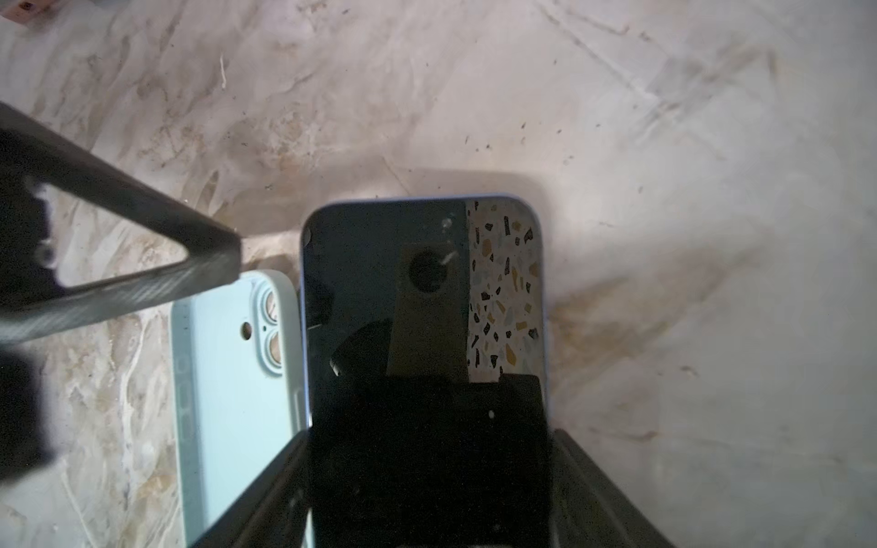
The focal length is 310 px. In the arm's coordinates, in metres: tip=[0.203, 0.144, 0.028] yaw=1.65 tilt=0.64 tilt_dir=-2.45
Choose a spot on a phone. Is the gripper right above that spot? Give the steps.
Phone: at (427, 293)
Spot straight below the gripper: (429, 447)
Error right in the picture ≈ 0.004 m
Error up in the picture ≈ 0.045 m
Picture right, in the arm's axes = (cos(yaw), sin(yaw)) = (cos(1.65), sin(1.65)) = (-0.079, 0.997)
Picture up, in the arm's axes = (-sin(yaw), cos(yaw)) = (-0.997, -0.079)
Move = error right × picture right + error up × picture up = 0.004 × (-0.079, 0.997) + 0.045 × (-0.997, -0.079) = (-0.045, 0.000) m
Goal = tip + move = (0.203, 0.144) + (-0.045, 0.000) = (0.158, 0.144) m
Distance to move = √((-0.045)² + 0.000²) = 0.045 m
Lined up (within 0.02 m)? 0.045 ≥ 0.02, so no
